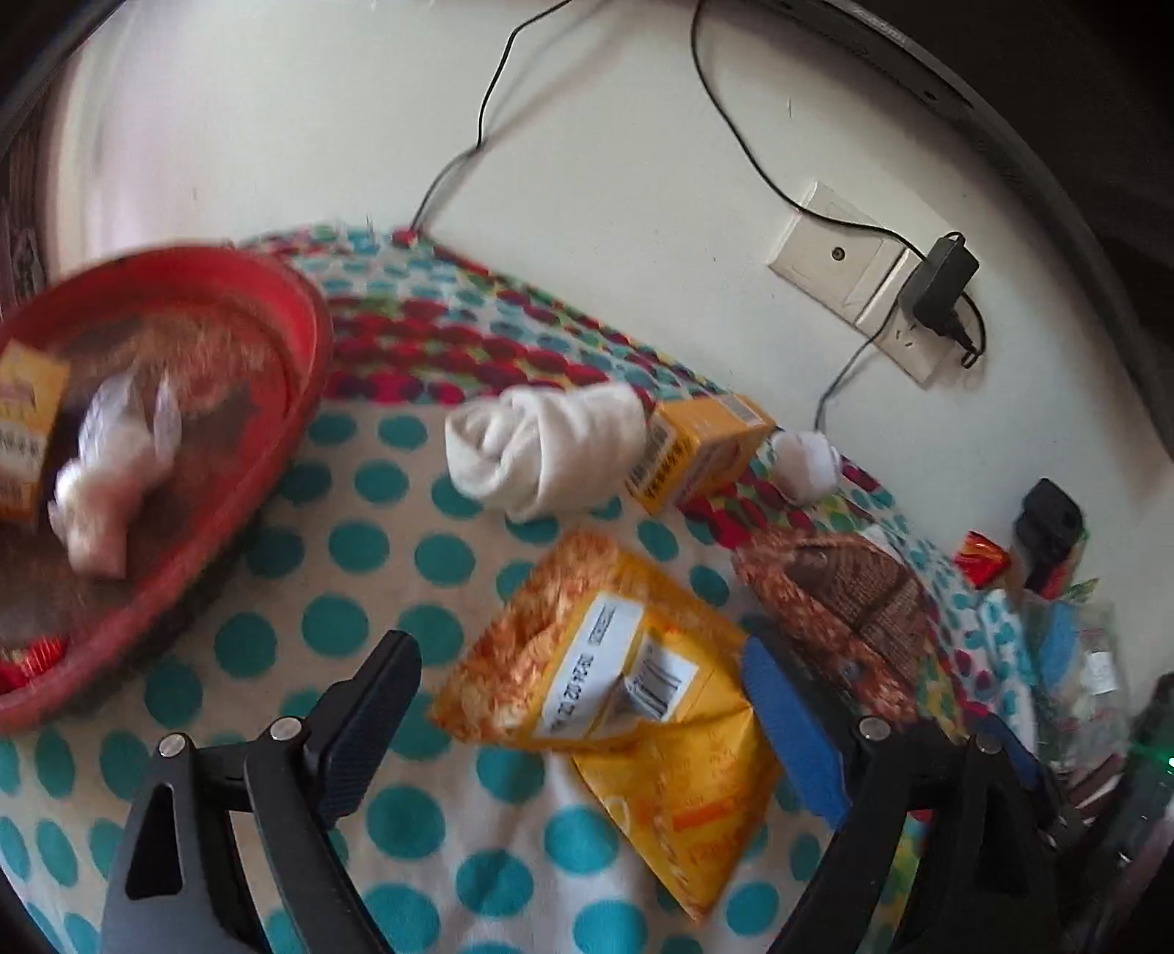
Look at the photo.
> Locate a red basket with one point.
x=293, y=410
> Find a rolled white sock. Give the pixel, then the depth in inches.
x=543, y=448, 6.4 inches
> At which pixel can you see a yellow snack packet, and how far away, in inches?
x=624, y=696, 4.4 inches
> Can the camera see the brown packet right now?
yes
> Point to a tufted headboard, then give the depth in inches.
not in this picture
